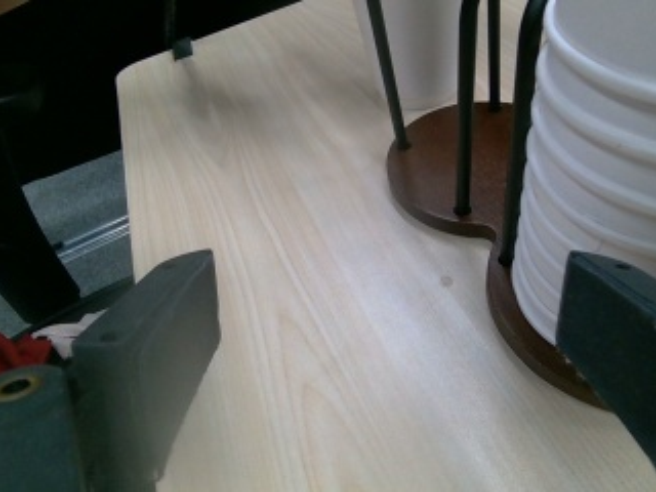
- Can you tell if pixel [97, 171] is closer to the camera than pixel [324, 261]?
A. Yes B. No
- B
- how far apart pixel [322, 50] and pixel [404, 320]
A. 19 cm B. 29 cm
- B
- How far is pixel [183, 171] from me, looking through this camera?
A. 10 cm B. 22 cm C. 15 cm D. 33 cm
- D
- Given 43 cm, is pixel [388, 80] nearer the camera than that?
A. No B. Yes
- B
